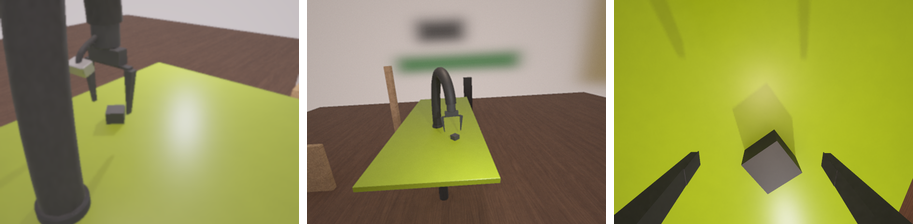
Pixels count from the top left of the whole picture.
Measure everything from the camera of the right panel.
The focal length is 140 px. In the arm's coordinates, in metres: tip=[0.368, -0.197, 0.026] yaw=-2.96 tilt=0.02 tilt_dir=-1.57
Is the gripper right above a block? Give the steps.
Block: pixel (770, 162)
Where the gripper would land: (761, 134)
Offset right in the picture ≈ 0.010 m
Offset up in the picture ≈ -0.018 m
Picture right, in the arm's axes = (cos(yaw), sin(yaw)) = (cos(-2.96), sin(-2.96)) = (-0.984, -0.181)
Picture up, in the arm's axes = (-sin(yaw), cos(yaw)) = (0.181, -0.984)
Move = offset right × picture right + offset up × picture up = 0.010 × (-0.984, -0.181) + (-0.018) × (0.181, -0.984) = (-0.013, 0.016) m
Target = tip + move = (0.368, -0.197) + (-0.013, 0.016) = (0.355, -0.181) m
Length of the move = √((-0.013)² + 0.016²) = 0.021 m
Lined up (within 0.02 m)? 0.021 ≥ 0.02, so no
